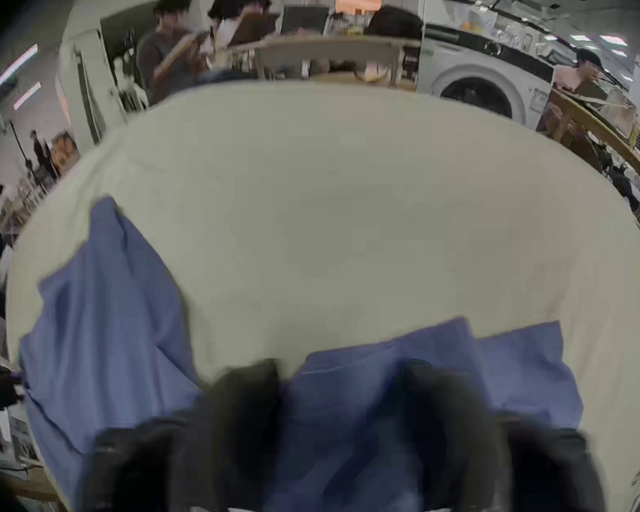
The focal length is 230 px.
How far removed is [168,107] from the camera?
2.194 ft

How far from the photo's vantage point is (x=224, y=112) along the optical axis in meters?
0.473

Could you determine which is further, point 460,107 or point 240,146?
point 460,107

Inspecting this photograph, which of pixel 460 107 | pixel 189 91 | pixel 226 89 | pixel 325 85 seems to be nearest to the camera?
pixel 460 107

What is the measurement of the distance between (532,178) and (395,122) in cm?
26.4

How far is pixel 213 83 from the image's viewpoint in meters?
1.061

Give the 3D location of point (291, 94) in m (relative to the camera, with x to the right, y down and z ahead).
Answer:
(-0.087, -0.438, 0.524)

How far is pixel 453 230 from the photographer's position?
0.189 m

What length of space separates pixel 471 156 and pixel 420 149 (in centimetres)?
9.1

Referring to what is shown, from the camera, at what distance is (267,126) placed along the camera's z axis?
36.2 centimetres

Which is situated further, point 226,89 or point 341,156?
point 226,89

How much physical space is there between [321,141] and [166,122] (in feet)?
1.830

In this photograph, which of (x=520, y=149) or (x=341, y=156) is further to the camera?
(x=520, y=149)

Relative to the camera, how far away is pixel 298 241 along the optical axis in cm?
19.3

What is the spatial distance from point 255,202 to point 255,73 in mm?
1383

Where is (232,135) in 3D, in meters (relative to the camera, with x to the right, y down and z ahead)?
(-0.157, -0.210, 0.352)

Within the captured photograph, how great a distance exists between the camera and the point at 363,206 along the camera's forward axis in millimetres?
214

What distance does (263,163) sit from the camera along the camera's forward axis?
0.909ft

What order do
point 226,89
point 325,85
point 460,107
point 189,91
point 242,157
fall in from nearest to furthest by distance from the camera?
point 242,157 < point 460,107 < point 325,85 < point 226,89 < point 189,91

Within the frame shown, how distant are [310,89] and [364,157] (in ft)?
1.573

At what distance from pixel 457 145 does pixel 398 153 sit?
129 millimetres

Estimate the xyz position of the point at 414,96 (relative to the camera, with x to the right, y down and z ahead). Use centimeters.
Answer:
(26.4, -46.8, 52.3)

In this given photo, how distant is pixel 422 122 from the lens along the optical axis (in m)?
0.369
